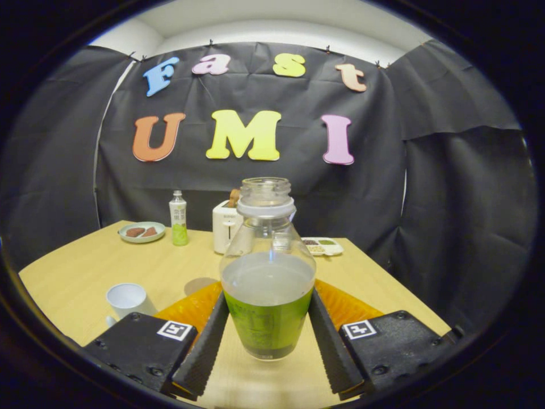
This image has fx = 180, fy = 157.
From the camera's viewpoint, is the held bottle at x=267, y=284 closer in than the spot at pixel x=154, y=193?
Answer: yes
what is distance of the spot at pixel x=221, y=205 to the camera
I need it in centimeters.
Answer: 59.2
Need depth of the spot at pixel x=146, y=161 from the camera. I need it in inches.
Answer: 28.8
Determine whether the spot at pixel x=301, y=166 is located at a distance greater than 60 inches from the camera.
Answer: no
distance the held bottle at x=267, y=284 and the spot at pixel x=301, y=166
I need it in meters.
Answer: 0.746
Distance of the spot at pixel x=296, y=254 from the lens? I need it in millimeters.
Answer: 98
